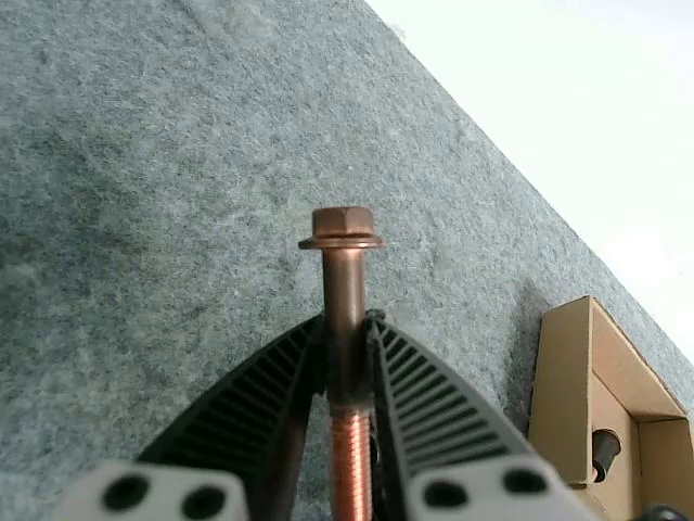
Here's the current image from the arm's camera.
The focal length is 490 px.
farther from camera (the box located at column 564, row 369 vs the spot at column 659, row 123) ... spot at column 659, row 123
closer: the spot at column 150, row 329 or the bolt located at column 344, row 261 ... bolt located at column 344, row 261
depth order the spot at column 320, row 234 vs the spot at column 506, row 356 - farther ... spot at column 506, row 356
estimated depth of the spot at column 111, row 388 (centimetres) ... 16.0
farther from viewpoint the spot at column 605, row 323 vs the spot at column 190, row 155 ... spot at column 605, row 323
